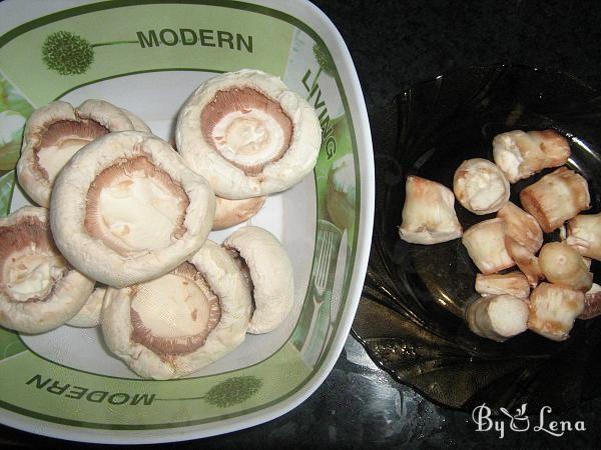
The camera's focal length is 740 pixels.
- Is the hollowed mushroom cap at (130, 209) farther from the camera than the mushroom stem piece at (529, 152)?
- no
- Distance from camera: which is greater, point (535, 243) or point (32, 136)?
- Point (535, 243) is deeper.
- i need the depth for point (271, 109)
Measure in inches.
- Maybe 11.4 in.
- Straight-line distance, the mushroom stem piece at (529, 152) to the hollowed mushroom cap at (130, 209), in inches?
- Somewhere around 7.5 in.
